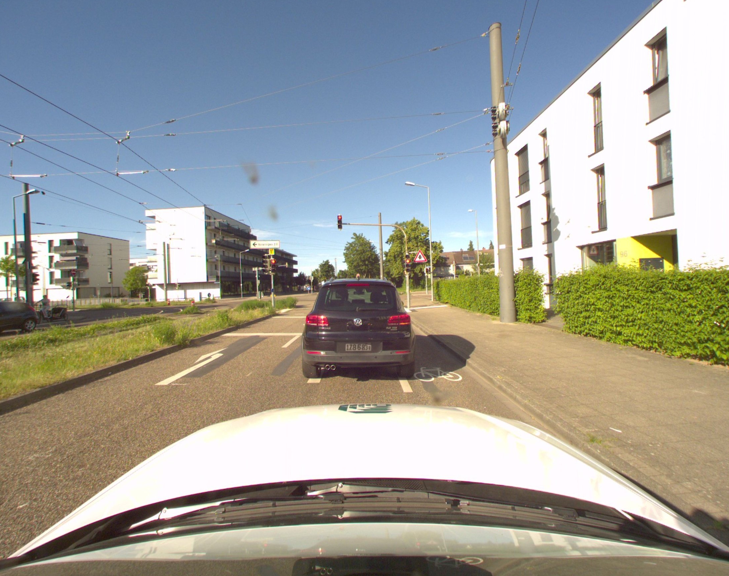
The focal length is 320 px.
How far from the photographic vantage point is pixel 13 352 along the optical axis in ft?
27.9

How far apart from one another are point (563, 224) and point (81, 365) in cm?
1629

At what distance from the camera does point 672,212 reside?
9.08 metres

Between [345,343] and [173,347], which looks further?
[173,347]

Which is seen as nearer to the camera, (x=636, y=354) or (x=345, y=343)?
(x=345, y=343)

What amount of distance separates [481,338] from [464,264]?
67102 mm

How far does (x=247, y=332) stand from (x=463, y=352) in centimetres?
704

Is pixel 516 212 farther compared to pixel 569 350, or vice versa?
pixel 516 212

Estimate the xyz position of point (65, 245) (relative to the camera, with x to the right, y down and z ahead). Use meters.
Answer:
(-56.25, -7.91, 59.61)

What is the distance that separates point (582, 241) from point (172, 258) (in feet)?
201

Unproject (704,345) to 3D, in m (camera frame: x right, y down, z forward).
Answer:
(5.33, 0.89, 5.14)

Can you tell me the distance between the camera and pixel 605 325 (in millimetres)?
6960

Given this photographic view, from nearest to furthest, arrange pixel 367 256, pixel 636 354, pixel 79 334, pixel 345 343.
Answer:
pixel 345 343
pixel 636 354
pixel 79 334
pixel 367 256

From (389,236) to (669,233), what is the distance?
44.9 meters

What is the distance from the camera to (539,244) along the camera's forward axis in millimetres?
15655

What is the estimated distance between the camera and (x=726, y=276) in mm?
4663

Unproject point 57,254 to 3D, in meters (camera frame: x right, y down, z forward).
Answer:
(-56.28, -6.06, 58.14)

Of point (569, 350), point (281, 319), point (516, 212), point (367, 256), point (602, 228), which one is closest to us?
point (569, 350)

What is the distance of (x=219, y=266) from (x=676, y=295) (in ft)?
213

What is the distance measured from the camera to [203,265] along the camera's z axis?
5625 cm

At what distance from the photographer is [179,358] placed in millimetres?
6784

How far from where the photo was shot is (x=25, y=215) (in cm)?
2349

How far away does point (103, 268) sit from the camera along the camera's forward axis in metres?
63.8
